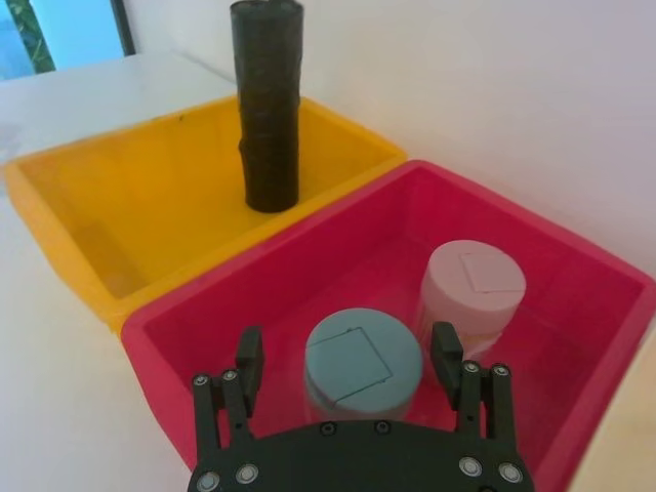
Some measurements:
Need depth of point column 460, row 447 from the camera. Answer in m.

0.104 metres.

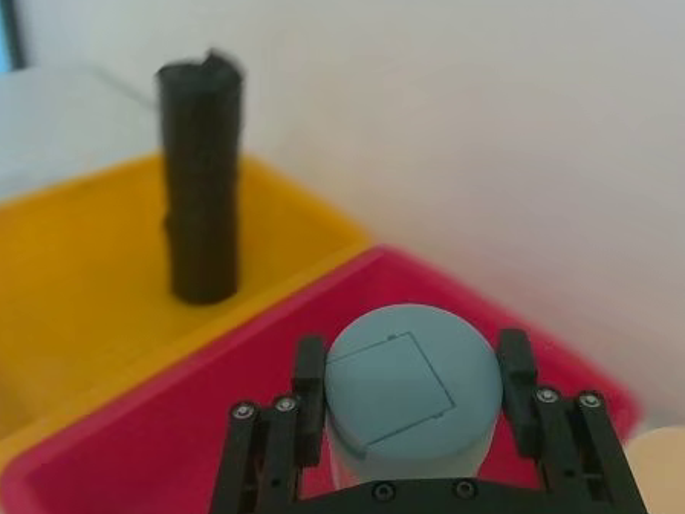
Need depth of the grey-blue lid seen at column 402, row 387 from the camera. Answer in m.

0.157 metres.

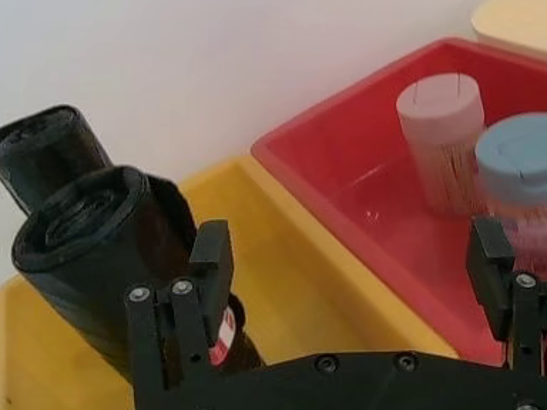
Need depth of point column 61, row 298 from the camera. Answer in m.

0.187 metres.

